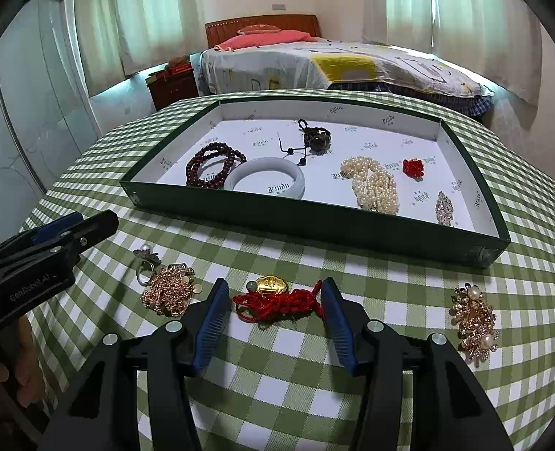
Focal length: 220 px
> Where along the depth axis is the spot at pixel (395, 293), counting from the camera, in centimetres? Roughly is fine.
12cm
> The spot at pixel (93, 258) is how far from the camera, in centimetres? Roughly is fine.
16cm
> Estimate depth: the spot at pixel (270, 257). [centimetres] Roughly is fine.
15cm
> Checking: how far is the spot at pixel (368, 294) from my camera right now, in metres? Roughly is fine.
0.12m
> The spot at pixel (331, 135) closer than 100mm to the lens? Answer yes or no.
no
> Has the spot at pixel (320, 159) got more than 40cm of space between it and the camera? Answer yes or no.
no
